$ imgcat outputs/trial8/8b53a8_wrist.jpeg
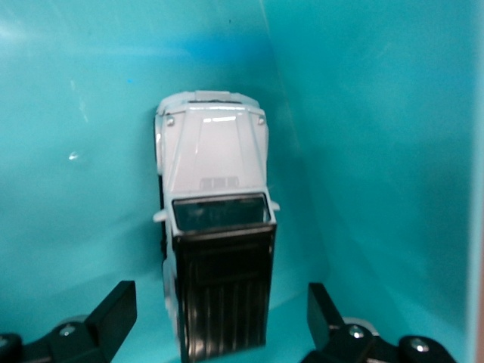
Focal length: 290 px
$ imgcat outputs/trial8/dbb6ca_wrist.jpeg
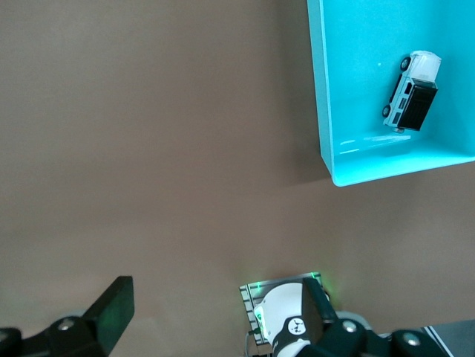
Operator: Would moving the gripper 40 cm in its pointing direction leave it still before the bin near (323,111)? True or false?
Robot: false
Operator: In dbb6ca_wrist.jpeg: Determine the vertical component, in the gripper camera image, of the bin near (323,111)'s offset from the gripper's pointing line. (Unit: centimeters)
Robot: 13.2 up
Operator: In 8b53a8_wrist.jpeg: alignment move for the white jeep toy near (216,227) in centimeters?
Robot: 0.0 to the left / 4.8 up
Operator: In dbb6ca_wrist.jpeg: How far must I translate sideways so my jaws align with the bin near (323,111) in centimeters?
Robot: 14.7 to the right
